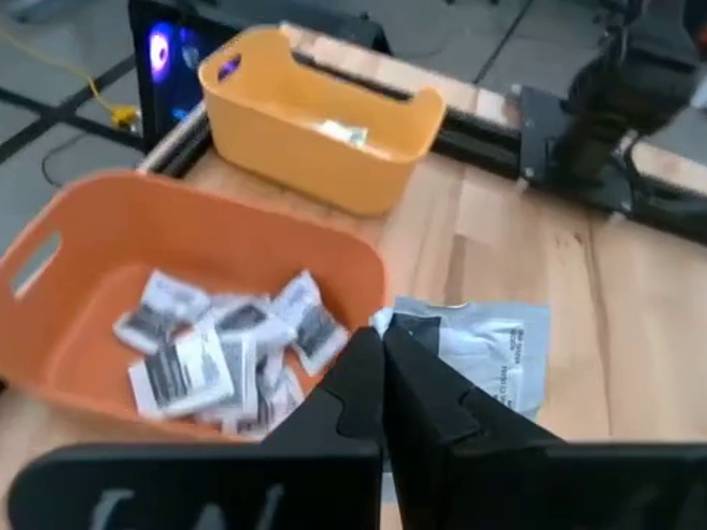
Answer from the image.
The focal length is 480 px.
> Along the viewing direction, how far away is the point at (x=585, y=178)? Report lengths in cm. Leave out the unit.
51
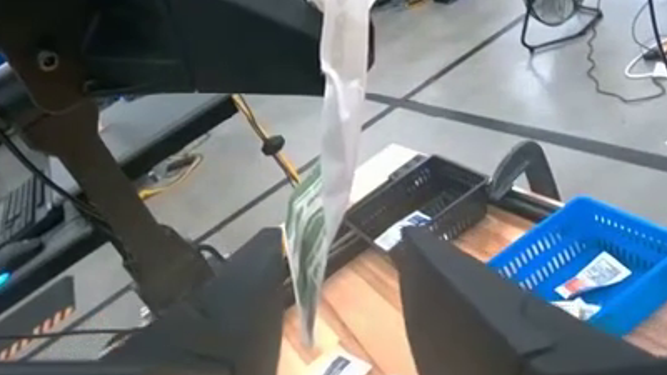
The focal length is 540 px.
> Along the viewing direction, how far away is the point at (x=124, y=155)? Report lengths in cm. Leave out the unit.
105
